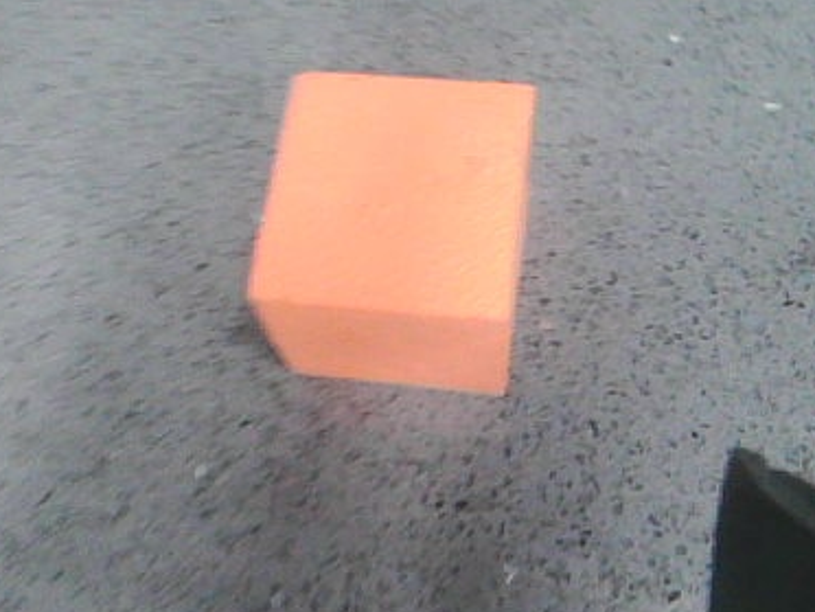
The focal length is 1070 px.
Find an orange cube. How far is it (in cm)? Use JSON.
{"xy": [391, 240], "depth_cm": 24.5}
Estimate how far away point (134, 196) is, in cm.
33.1
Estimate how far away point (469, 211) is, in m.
0.245
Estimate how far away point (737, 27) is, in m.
0.319
